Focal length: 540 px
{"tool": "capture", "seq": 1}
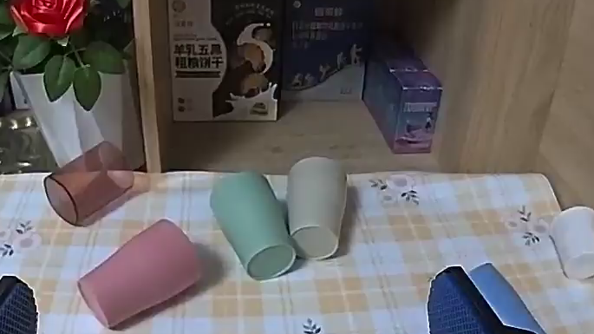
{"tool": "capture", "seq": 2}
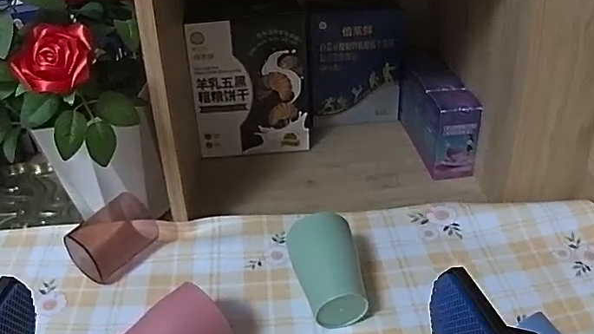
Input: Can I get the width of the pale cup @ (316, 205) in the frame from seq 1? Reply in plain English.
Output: For the pale cup @ (316, 205) in the frame from seq 1, the width is 65 mm.
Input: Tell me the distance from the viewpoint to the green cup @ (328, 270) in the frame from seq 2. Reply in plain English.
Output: The image puts the green cup @ (328, 270) in the frame from seq 2 at a depth of 496 mm.
